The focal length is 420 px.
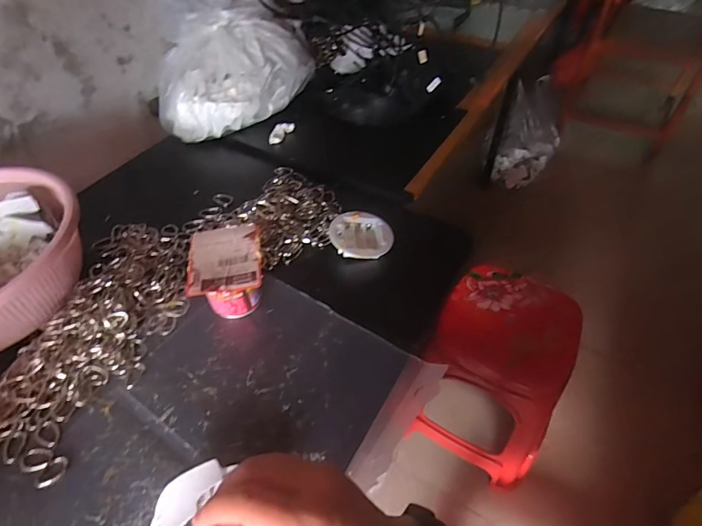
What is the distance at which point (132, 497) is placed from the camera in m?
0.392

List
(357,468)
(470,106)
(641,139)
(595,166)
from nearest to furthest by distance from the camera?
(357,468)
(470,106)
(641,139)
(595,166)

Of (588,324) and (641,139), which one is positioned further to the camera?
(588,324)

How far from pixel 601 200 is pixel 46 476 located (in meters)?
2.275

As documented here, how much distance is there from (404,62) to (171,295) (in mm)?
548

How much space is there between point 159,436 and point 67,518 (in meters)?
0.096

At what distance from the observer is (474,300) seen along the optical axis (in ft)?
2.999

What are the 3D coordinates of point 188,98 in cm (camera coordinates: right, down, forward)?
(-28.5, -28.9, 74.1)

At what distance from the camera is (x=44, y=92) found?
2.343 feet

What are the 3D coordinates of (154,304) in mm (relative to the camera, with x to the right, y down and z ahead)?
(-245, 51, 527)

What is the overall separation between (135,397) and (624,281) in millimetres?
2193

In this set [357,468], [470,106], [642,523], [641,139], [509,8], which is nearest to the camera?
[357,468]

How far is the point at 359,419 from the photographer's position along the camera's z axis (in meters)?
0.433

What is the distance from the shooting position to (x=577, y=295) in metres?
2.202

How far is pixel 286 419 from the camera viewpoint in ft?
1.426

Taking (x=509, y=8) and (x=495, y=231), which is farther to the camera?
(x=495, y=231)

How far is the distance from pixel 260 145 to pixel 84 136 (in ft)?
1.155

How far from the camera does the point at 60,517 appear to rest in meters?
0.386

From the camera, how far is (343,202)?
0.701 m

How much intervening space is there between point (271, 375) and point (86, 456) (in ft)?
0.636

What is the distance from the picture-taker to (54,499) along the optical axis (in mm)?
397

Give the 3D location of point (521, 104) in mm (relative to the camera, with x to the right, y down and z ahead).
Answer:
(698, -650, 1733)

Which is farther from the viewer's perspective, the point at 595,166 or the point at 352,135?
the point at 595,166
